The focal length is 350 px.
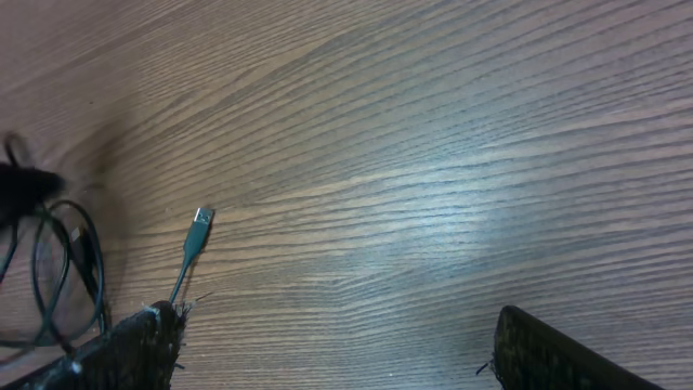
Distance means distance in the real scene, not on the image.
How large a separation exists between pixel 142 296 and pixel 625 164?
1.280 ft

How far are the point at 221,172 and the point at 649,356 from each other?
0.32 metres

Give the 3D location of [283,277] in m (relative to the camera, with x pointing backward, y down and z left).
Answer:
(-0.277, 0.067, 0.048)

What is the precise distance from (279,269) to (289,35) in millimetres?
199

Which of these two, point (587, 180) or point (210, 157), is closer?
point (587, 180)

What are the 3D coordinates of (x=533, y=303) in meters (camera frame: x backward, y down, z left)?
(-0.220, 0.070, -0.120)

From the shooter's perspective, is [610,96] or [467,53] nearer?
[610,96]

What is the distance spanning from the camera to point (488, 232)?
23.3cm

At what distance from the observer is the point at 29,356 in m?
0.36

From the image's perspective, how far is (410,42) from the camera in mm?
268

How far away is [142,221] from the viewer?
0.33 metres

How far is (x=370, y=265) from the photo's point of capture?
25.6 centimetres

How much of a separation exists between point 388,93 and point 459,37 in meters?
0.07

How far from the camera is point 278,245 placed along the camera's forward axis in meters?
0.28

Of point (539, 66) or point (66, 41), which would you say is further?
point (66, 41)

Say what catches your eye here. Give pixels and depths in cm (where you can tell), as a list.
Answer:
- cables (68, 258)
- plug (201, 222): 30.2 cm

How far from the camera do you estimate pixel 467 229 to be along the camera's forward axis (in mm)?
238

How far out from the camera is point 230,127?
31.3 cm
